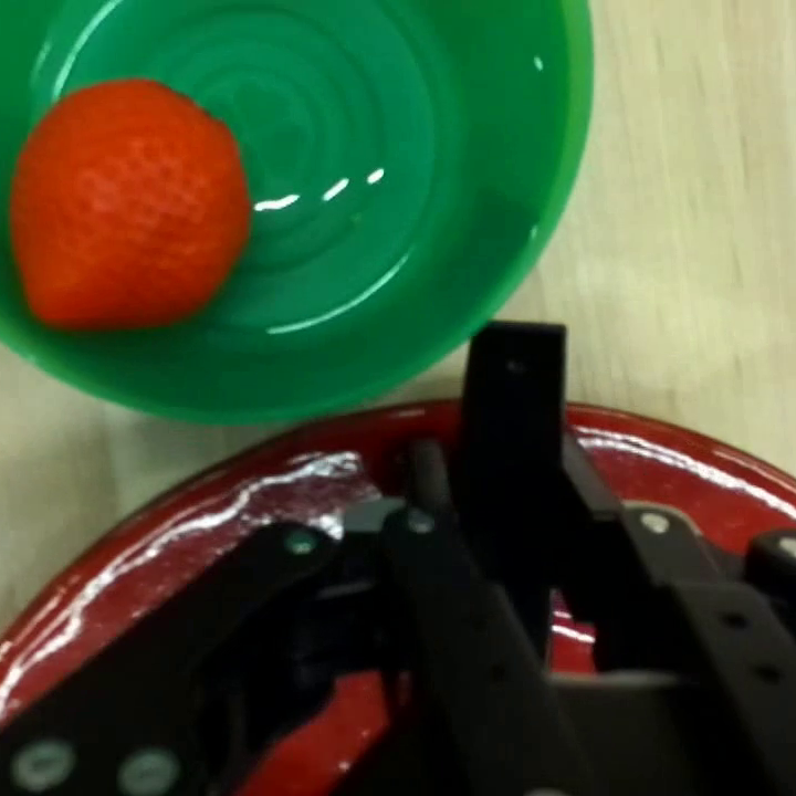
grip width for the red strawberry seen at [131, 202] - 4.3 centimetres
the red strawberry seen at [131, 202]-the green-blue bowl seen at [411, 275] closer to camera - the red strawberry
